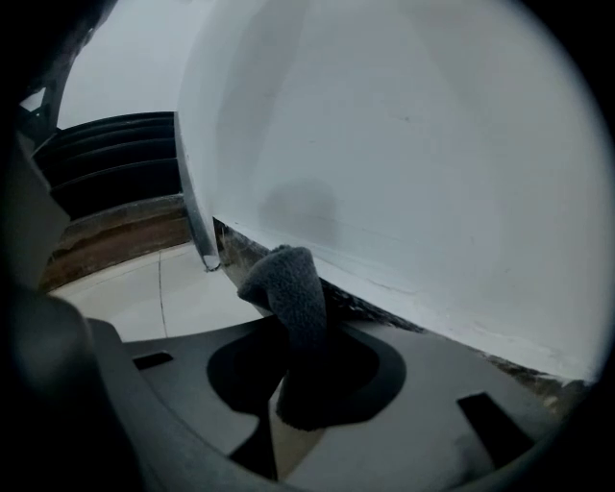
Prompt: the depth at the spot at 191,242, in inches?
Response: About 15.5 inches.

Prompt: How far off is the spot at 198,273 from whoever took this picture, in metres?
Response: The camera is 0.273 metres from the spot at 198,273.

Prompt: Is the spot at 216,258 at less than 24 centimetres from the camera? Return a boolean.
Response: False

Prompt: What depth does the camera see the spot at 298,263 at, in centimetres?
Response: About 8.8 centimetres from the camera.

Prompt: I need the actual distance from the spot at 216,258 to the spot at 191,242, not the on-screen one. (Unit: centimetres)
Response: About 19.9 centimetres apart.

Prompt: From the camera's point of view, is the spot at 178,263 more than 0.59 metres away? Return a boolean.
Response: False

